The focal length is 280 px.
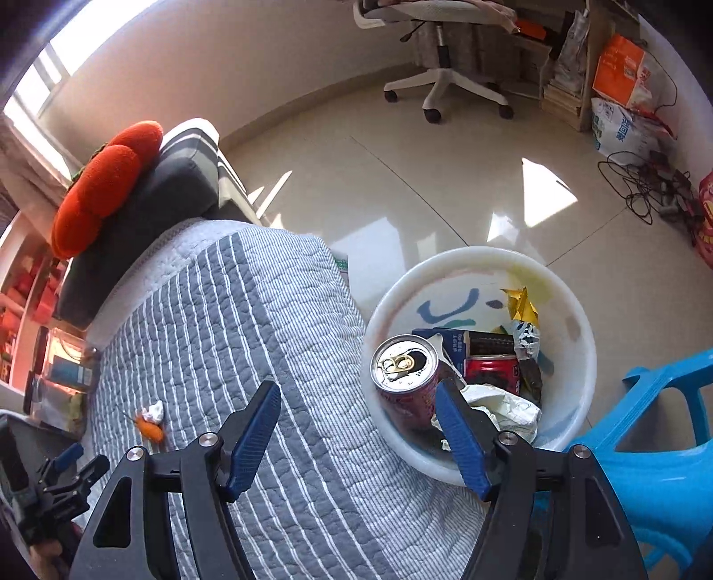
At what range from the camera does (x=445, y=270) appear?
228 millimetres

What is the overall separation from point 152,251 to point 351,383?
0.483 m

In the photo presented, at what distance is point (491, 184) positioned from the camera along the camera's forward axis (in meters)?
0.636

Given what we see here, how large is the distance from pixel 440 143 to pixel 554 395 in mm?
858

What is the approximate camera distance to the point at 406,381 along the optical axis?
179mm

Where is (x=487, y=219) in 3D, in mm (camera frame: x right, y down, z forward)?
(317, -230, 593)

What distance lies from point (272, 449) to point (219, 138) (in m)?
1.537

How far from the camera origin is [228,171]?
2.132ft

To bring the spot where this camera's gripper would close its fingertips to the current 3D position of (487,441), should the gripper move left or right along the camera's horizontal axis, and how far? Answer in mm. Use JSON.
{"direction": "right", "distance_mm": 40}

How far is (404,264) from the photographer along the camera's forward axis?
0.598 metres

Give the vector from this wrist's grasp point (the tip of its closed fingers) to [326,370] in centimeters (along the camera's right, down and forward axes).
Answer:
(-3.0, 1.5, 11.4)

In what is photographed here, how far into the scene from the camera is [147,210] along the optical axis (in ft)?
1.261

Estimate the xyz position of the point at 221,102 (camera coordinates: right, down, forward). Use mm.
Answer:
(-695, -1072, 955)

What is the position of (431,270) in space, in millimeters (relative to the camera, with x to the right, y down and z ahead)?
(62, -36, 225)

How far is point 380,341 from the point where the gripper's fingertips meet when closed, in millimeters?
88

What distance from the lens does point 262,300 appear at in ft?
0.965

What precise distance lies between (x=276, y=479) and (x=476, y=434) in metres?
0.211

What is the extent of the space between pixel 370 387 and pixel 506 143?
3.092ft

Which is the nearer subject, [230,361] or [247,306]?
[230,361]

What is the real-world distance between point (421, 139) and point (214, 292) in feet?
2.758

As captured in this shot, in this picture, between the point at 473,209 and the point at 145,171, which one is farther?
the point at 473,209

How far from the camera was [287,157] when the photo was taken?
94.4cm

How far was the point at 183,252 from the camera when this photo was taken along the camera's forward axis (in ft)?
1.239

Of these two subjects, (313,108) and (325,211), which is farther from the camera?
(313,108)

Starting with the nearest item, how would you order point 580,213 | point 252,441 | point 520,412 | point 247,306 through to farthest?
point 252,441 → point 520,412 → point 247,306 → point 580,213

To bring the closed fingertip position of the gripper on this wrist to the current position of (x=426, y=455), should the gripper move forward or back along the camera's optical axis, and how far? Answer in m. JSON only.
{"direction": "forward", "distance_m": 0.039}

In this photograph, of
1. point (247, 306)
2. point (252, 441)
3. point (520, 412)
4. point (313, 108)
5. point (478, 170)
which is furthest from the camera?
point (313, 108)
